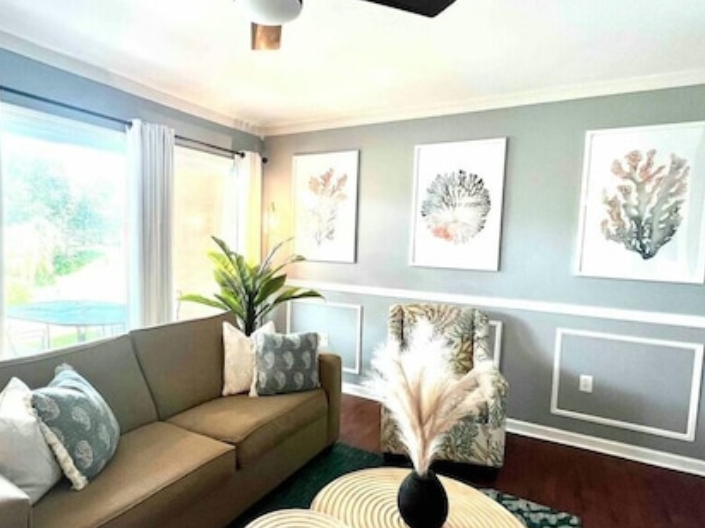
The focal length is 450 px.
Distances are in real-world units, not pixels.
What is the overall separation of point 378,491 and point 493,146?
106 inches

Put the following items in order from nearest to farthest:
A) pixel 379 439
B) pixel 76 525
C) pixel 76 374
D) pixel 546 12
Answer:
pixel 76 525 → pixel 76 374 → pixel 546 12 → pixel 379 439

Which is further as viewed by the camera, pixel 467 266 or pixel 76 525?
pixel 467 266

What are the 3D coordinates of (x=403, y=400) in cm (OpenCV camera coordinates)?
(16, 45, 150)

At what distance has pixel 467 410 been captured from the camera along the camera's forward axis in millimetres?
1535

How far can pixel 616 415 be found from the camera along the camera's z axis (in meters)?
3.28

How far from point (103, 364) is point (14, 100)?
162cm

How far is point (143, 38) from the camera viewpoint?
2413 millimetres

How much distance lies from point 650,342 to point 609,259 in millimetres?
585

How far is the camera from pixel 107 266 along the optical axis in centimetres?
297

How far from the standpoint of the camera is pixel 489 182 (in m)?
3.58

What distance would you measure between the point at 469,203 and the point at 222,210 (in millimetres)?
2150

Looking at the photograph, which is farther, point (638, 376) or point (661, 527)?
point (638, 376)

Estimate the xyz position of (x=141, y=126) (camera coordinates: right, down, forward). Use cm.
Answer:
(-149, -97, 298)

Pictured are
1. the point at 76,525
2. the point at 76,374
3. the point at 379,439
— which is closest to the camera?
the point at 76,525

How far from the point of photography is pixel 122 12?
6.96 ft

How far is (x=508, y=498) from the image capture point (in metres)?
2.58

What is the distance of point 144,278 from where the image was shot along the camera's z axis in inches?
121

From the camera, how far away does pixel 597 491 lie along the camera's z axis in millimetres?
2787

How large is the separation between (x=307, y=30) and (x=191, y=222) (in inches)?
77.6

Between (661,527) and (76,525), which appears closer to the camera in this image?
(76,525)

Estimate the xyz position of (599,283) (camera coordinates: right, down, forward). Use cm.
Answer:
(166, 14, 333)

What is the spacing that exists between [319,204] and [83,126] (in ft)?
6.85
